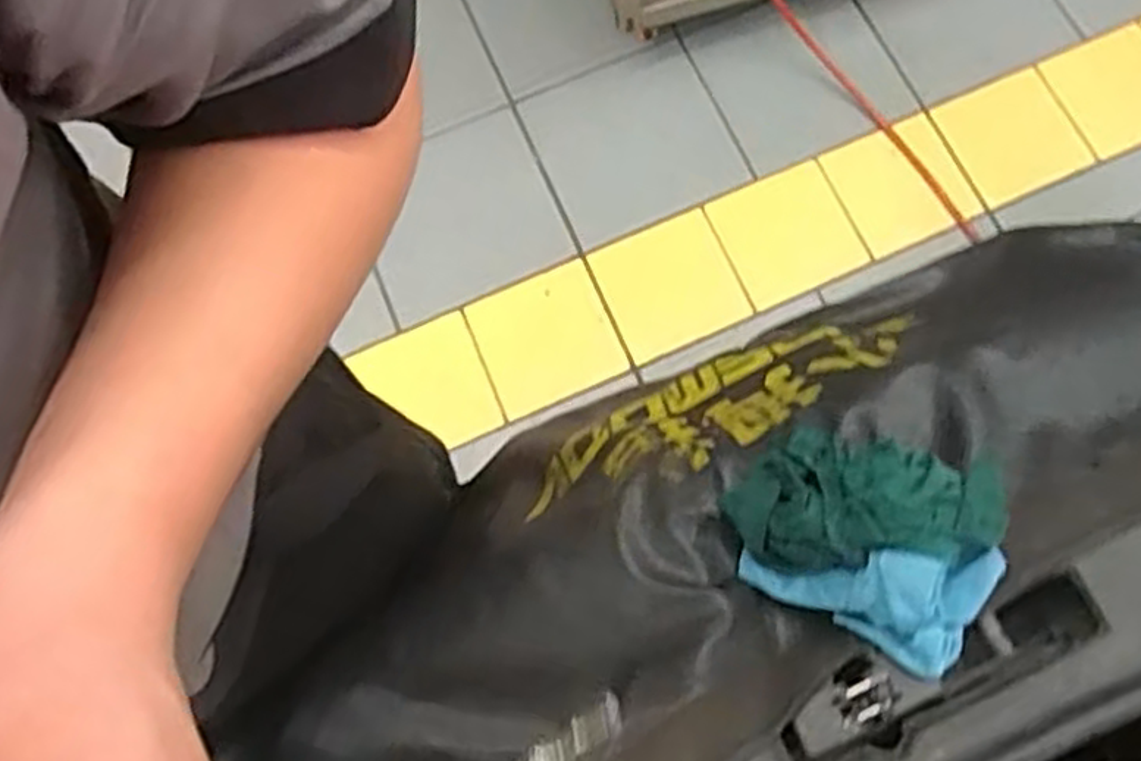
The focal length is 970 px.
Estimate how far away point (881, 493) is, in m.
0.576
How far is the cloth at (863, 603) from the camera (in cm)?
58.7
